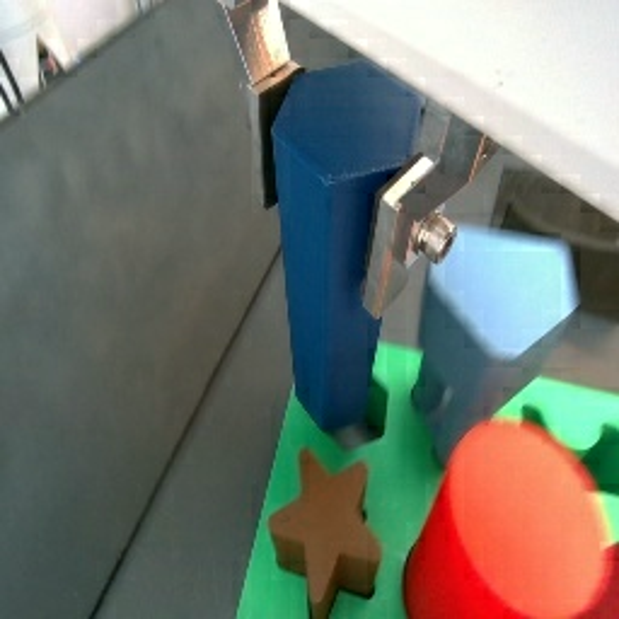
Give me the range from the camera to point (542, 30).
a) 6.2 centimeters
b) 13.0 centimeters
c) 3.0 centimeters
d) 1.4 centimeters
a
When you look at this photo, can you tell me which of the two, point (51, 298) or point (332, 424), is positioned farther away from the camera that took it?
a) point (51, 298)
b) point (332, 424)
a
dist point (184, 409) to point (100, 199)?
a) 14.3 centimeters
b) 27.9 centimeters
a
